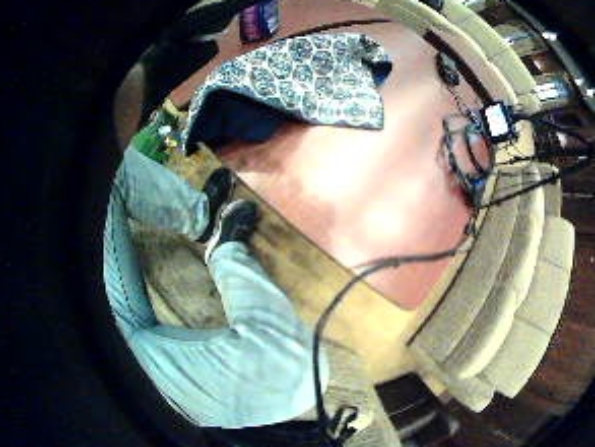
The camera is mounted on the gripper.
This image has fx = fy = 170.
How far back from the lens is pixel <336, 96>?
0.206 meters
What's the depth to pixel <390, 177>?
0.229 meters
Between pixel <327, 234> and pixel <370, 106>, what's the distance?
0.218 meters
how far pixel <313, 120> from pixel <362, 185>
0.125 meters
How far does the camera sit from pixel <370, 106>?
0.206 meters
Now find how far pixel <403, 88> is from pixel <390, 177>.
0.225 meters
